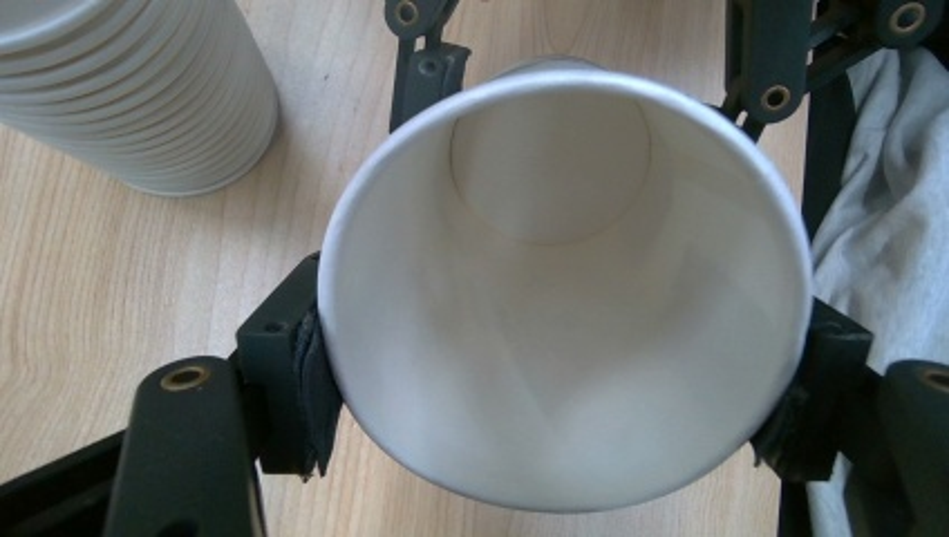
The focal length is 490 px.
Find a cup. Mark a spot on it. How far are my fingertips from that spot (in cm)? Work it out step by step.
Where the fingertips would meet: at (515, 301), depth ≈ 11.4 cm
Cup: at (565, 287), depth ≈ 12.9 cm
Forward = object depth − fingertip depth = 12.9 − 11.4 = 1.5 cm
Right of the fingertips ≈ 1.4 cm
Down from the fingertips ≈ -0.3 cm
Total distance = √(forward² + right² + down²) = √(1.5² + 1.4² + (-0.3)²) = 2.1 cm
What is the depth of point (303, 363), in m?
0.073
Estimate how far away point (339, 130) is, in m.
0.195
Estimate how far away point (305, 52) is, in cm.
19.7
